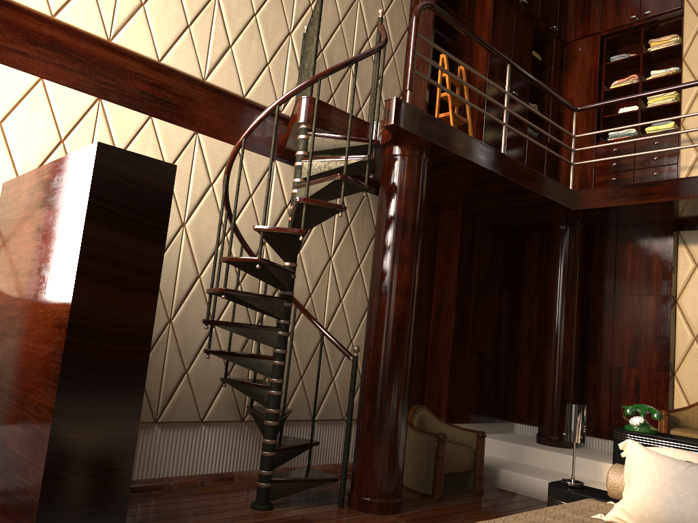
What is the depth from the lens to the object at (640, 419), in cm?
301.0
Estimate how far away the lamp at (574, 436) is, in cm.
297.9
